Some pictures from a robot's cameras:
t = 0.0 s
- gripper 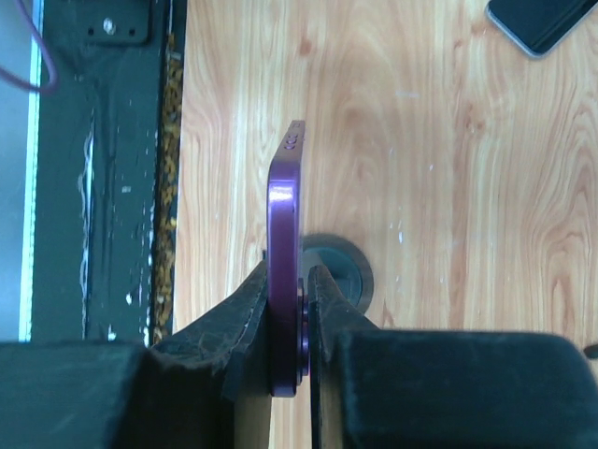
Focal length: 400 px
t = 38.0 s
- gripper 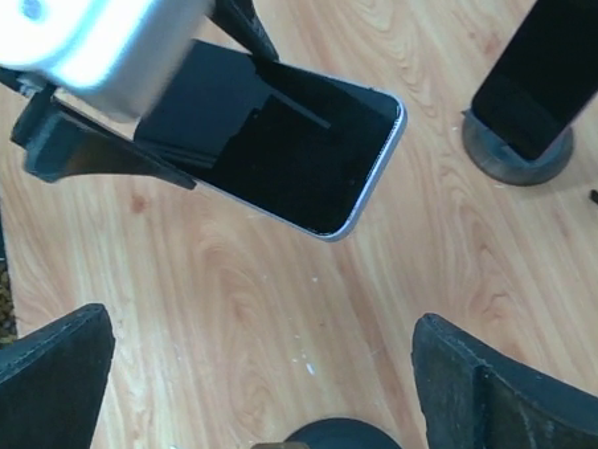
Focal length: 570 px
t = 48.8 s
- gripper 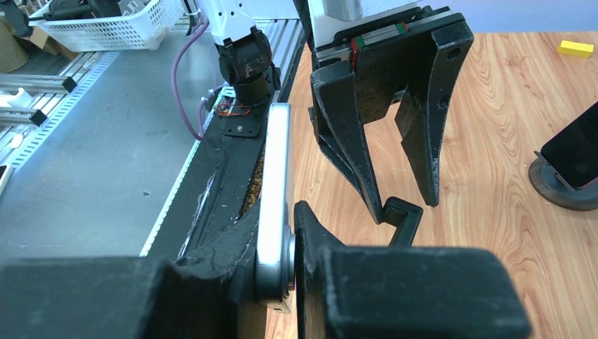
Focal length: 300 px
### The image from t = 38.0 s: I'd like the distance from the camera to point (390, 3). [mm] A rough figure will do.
Roughly 556mm from the viewpoint.

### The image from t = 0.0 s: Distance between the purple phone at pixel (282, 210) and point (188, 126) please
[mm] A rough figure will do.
Just about 320mm.

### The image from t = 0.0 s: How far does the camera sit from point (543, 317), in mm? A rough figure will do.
Somewhere near 359mm.

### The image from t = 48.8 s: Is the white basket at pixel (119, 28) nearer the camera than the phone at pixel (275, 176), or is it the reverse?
The phone is closer.

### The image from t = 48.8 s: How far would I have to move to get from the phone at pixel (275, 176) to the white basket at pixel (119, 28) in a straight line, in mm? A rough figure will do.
approx 811mm

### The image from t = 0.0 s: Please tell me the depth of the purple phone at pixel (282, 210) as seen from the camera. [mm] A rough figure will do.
About 94mm.

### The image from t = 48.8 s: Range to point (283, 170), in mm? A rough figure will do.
Maybe 96mm.

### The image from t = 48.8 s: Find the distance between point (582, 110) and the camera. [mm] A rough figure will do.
Estimated at 500mm.

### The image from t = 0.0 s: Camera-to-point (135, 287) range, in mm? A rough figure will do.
Point (135, 287) sits about 390mm away.

